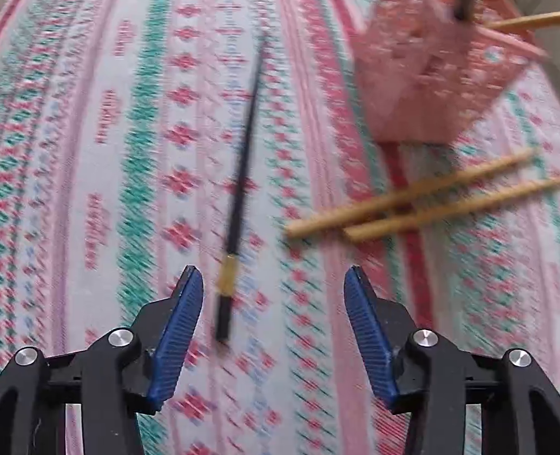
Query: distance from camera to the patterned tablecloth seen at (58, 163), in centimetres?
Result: Close to 15.9 centimetres.
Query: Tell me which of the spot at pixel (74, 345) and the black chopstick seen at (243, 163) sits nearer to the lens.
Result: Pretty sure it's the spot at pixel (74, 345).
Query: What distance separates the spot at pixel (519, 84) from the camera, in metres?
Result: I'd say 0.250 metres.
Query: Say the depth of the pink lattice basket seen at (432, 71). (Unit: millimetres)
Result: Close to 122 millimetres.
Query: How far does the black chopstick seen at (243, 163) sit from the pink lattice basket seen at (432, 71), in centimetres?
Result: My estimate is 10.7 centimetres.
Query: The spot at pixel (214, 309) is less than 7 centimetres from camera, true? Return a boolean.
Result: false
